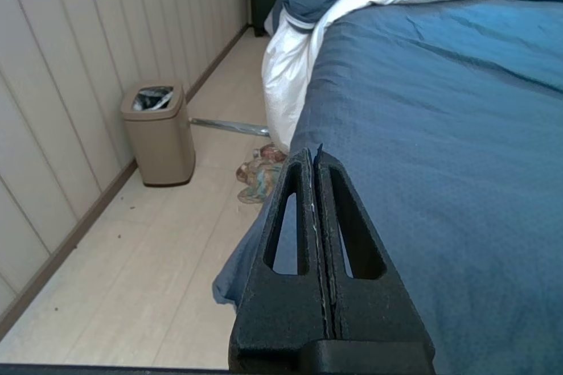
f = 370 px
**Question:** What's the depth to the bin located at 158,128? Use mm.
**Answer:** 965

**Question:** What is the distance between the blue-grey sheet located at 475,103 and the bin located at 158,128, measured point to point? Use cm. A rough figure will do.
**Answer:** 74

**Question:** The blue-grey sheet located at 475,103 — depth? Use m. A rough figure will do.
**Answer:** 0.49

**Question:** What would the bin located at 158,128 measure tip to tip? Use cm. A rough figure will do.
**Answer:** 30

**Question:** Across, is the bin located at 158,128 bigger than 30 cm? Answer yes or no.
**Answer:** No.

